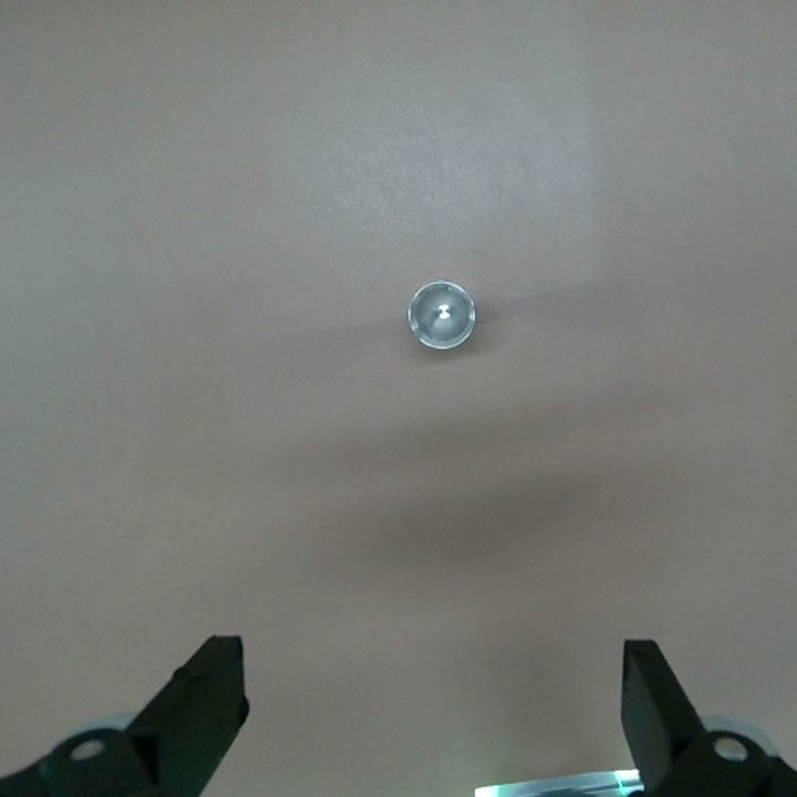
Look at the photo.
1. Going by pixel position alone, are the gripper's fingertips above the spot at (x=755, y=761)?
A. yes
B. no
A
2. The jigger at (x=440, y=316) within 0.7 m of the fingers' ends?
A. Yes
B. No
A
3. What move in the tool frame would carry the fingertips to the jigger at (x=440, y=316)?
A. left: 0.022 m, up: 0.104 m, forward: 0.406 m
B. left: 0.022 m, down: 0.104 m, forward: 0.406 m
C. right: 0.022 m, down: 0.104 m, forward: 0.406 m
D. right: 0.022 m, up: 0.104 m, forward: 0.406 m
A
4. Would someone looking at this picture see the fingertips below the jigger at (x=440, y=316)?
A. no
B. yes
B
